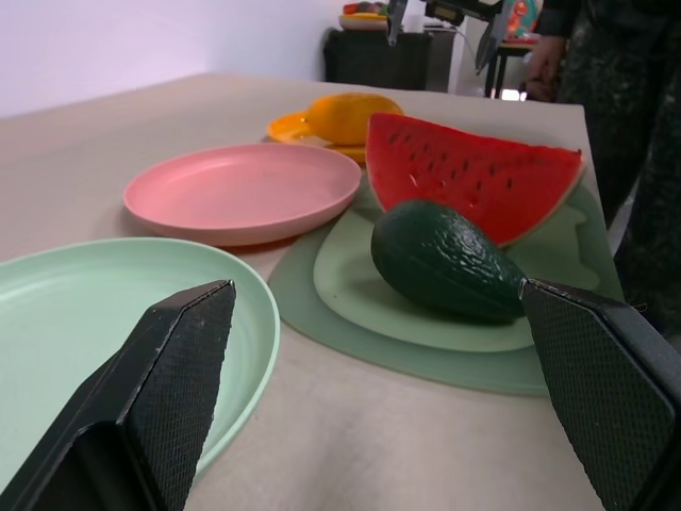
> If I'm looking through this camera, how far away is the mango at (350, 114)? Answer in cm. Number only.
45.9
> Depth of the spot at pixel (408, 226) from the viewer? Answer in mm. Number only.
214
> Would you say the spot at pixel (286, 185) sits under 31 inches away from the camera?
Yes
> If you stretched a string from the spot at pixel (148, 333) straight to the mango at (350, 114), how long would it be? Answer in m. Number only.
0.429
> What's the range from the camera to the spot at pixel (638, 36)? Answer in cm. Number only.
79.0
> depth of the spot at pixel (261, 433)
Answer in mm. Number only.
173
